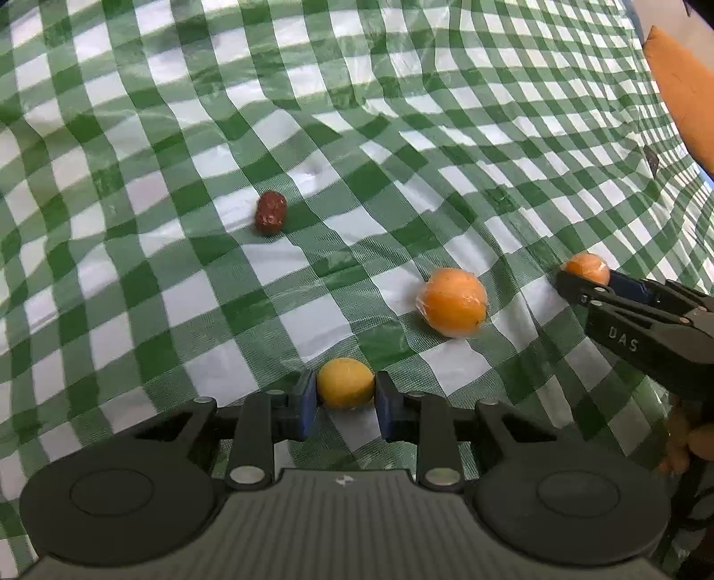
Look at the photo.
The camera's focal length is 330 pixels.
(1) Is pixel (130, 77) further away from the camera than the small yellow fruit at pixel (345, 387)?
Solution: yes
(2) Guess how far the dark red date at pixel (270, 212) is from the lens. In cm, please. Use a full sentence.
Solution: The distance between the lens and the dark red date at pixel (270, 212) is 21.0 cm.
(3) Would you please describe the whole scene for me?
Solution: A black gripper is holding a small round yellowish item above a green and white checked cloth. Another black gripper reaches in from the right with an orange item at its tip, and a hand is partly visible near it. A plastic-wrapped orange item and a small dark red item also lie on the cloth.
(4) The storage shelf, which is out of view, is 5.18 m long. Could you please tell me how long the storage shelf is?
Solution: The storage shelf is 5.18 m long.
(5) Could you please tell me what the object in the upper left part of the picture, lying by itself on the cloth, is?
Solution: It is a small, dark red, wrinkled item that looks like a dried date.
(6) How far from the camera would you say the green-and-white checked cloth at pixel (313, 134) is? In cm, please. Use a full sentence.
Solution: The distance from the camera to the green-and-white checked cloth at pixel (313, 134) is 24.8 cm.
